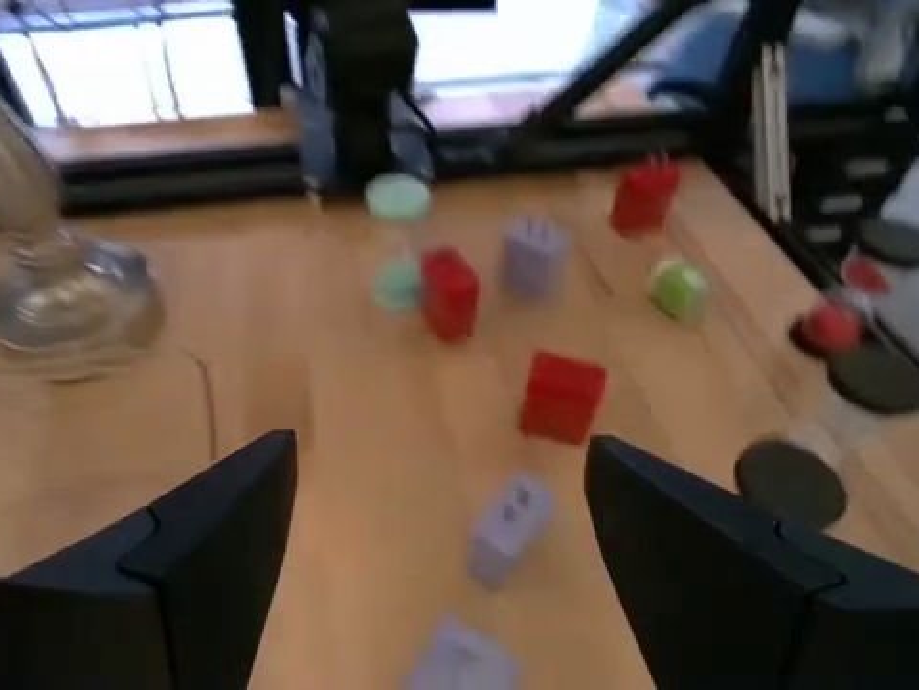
Work out how long the lilac block @ x=514, y=520 is. Use mm. Answer in a sentence.
End to end, the lilac block @ x=514, y=520 spans about 66 millimeters.
Estimate the actual length of the lilac-blue block @ x=535, y=240. Use mm. Answer in a sentence.
Taking its longest dimension, the lilac-blue block @ x=535, y=240 measures about 62 millimeters.
The lilac block @ x=514, y=520 — how wide is it in reality (mm)? Answer in a sentence.
In reality, the lilac block @ x=514, y=520 is 27 millimeters wide.
Let's figure out how wide the lilac-blue block @ x=535, y=240 is. Use mm. Answer in a sentence.
For the lilac-blue block @ x=535, y=240, the width is 44 millimeters.
Could you tell me how far apart the lilac-blue block @ x=535, y=240 and the lilac block @ x=514, y=520 really are (mm)? Answer in a sentence.
The lilac-blue block @ x=535, y=240 and the lilac block @ x=514, y=520 sit about 231 millimeters from each other.
